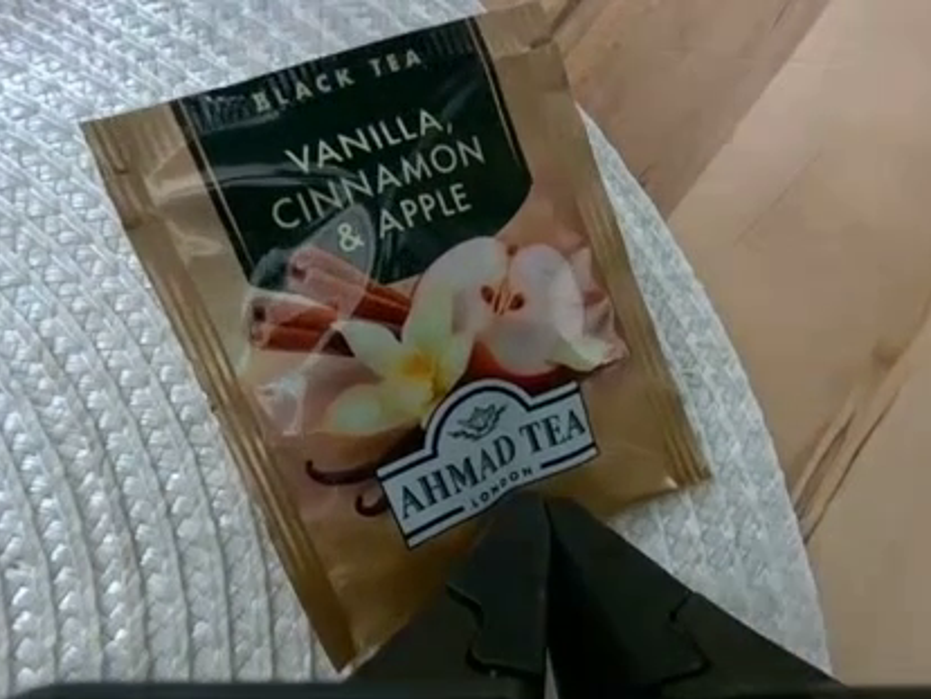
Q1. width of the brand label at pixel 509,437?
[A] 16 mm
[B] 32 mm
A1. A

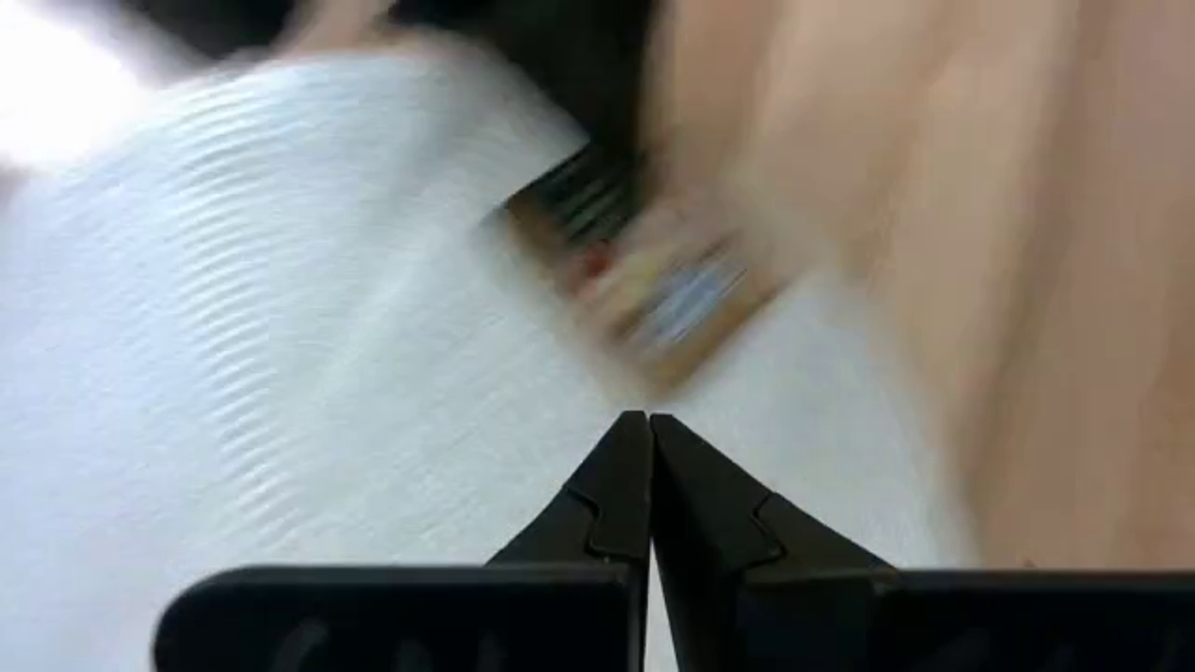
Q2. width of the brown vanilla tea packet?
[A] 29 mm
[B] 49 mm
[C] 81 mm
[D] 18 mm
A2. C

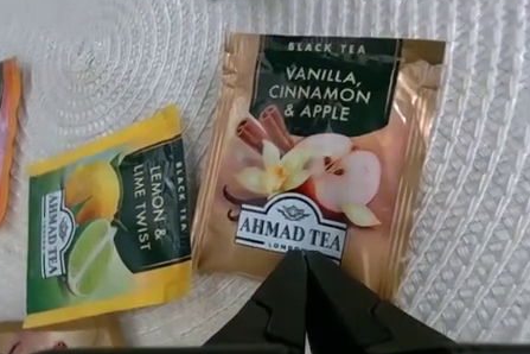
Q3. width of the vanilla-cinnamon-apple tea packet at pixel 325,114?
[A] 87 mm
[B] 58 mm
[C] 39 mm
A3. B

